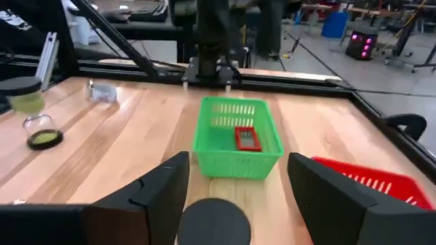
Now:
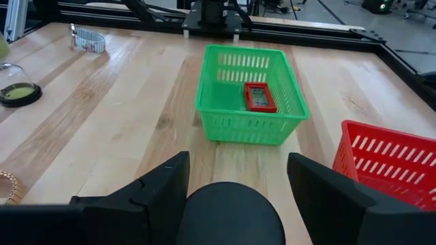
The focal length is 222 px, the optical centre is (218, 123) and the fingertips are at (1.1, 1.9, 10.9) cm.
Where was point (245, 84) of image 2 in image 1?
[235, 128]
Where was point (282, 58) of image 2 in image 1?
[264, 106]
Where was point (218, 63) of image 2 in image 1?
[212, 111]
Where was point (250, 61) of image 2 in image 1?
[239, 109]
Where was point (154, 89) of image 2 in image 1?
[157, 133]
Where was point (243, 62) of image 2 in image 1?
[233, 110]
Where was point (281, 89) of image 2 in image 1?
[264, 132]
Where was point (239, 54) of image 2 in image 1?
[229, 103]
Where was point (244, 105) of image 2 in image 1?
[234, 145]
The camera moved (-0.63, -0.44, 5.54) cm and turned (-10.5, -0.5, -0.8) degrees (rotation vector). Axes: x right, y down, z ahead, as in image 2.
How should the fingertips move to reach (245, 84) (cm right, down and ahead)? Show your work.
In image 1: (235, 128)
Lens distortion: small
Corrected for the turn = (235, 128) rotated by (10.5, 0.5, 0.8) degrees = (237, 87)
Shift in x = 237 − 245 = -8 px, too small to triangulate
Depth ≈ 32.8 cm
Right of the camera ≈ 4.1 cm
Down from the camera ≈ -5.9 cm
From the fingertips = (right, down, depth) − fingertips = (4.1, -5.9, 32.8) − (1.1, 1.9, 10.9) = (3.0, -7.8, 21.9) cm
Between the fingers? no
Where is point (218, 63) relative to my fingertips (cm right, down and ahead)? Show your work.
In image 1: (212, 111)
Lens distortion: small
Corrected for the turn = (212, 111) rotated by (10.5, 0.5, 0.8) degrees = (214, 69)
Shift in y = 69 − 63 = 6 px, too small to triangulate
Depth ≈ 33.6 cm
Right of the camera = (x − centre x) × depth ÷ focal length = (218 − 218) × 33.6 ÷ 222 = 0.0 cm
Down from the camera = (y − centre y) × depth ÷ focal length = (63 − 123) × 33.6 ÷ 222 = -9.1 cm
From the fingertips = (right, down, depth) − fingertips = (0.0, -9.1, 33.6) − (1.1, 1.9, 10.9) = (-1.1, -11.0, 22.7) cm
Between the fingers? no
